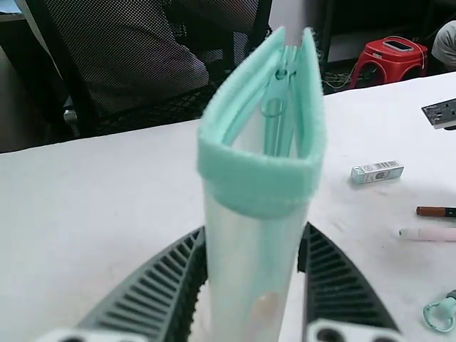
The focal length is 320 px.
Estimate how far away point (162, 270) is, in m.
0.101
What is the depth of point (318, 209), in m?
0.347
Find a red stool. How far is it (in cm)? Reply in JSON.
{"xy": [393, 62], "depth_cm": 134.1}
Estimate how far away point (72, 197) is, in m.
0.380
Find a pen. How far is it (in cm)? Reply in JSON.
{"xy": [434, 211], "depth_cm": 32.8}
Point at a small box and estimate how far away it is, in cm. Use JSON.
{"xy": [387, 170], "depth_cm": 37.2}
